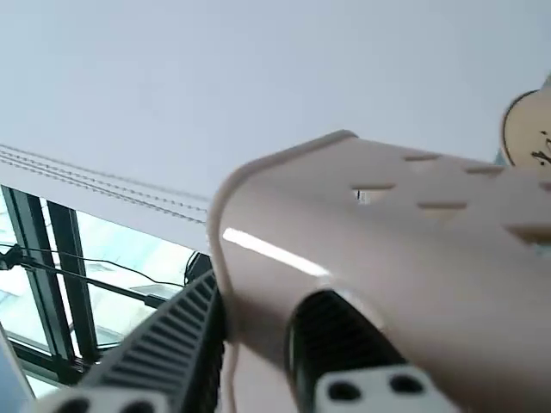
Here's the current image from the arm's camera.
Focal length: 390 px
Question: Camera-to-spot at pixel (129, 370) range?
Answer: 8.4 centimeters.

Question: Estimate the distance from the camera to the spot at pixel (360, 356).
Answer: 9.0 centimeters.

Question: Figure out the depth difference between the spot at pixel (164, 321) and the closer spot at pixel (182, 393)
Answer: 2.1 centimeters.

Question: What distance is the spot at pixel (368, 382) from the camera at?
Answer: 7.5 centimeters.

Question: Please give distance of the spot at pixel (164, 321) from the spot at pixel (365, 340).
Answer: 5.0 centimeters.

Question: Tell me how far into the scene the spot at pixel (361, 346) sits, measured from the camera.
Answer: 9.3 centimeters.

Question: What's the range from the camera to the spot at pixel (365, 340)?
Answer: 9.4 centimeters.

